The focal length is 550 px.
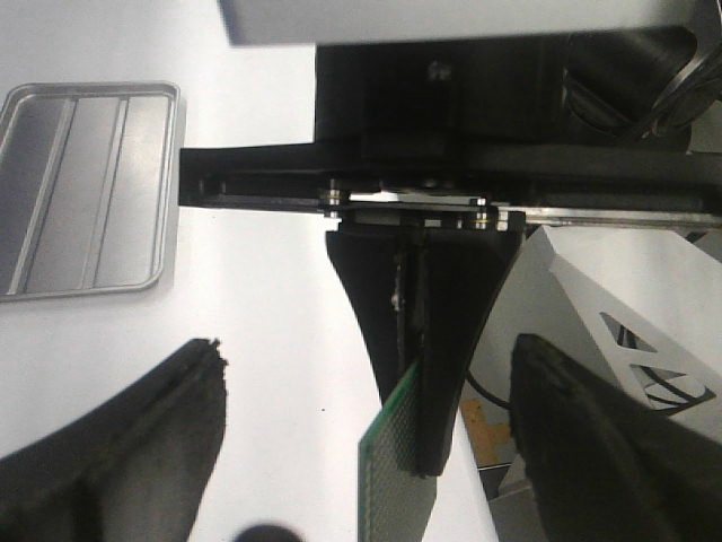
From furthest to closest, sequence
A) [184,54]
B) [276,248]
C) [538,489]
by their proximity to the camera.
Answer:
[184,54] → [276,248] → [538,489]

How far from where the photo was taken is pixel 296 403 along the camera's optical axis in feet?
1.114

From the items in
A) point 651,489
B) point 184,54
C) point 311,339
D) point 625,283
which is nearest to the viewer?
point 651,489

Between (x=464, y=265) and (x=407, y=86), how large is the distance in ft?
0.149

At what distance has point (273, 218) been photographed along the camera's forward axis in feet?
1.428

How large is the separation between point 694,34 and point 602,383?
33.3cm

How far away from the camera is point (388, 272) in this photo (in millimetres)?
145

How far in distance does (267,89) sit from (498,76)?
449 millimetres

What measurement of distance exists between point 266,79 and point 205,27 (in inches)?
4.65

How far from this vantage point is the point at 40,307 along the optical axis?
371 mm

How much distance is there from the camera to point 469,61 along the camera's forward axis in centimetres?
12.7

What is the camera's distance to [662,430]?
75 mm

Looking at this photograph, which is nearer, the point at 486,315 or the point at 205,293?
the point at 486,315

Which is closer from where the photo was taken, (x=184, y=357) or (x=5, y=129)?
(x=184, y=357)

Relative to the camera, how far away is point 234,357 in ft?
1.171

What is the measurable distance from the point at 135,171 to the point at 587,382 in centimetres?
43.7

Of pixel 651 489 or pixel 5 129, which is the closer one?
pixel 651 489

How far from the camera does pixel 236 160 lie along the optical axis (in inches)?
6.41

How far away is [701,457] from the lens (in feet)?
0.224

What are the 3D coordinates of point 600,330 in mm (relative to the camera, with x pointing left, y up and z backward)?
(-211, -74, -492)

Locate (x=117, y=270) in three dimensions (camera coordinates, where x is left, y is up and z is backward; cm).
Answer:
(17.2, -1.7, -39.2)

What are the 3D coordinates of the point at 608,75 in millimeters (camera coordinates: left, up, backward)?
(-166, 115, -377)
